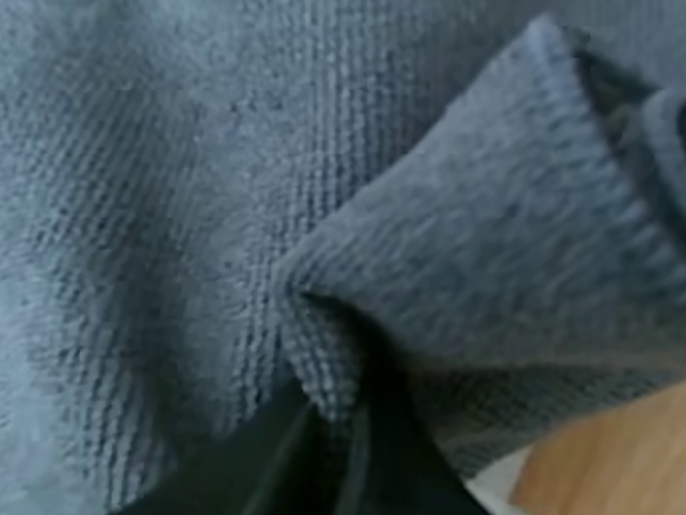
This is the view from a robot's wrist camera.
1. Work out how far the towel at pixel <192, 128> is from the camera's viewpoint.
Options: 2.1 inches | 6.4 inches | 3.6 inches
6.4 inches
2. Quick one: depth of the spot at pixel <156, 162>?
Options: 12.8 inches | 6.4 inches
6.4 inches
3. Please determine how far apart the towel at pixel <192, 128> and the spot at pixel <170, 500> are.
Options: 6.6 inches | 3.9 inches
3.9 inches
4. how far away is the spot at pixel <122, 0> from the camera in this shot
Options: 3.7 inches | 6.7 inches
6.7 inches
5. What distance separates the spot at pixel <54, 508> from the spot at pixel <409, 112>?
Options: 0.7 inches | 2.3 inches | 1.3 inches | 4.1 inches
4.1 inches
6. Please verify whether the lens is less than 1.8 inches from the spot at pixel <170, 500>.
Options: Yes | No
No
7. In the actual world, the spot at pixel <429, 376> is how far from the spot at pixel <122, 40>?
Options: 4.0 inches | 6.2 inches
4.0 inches
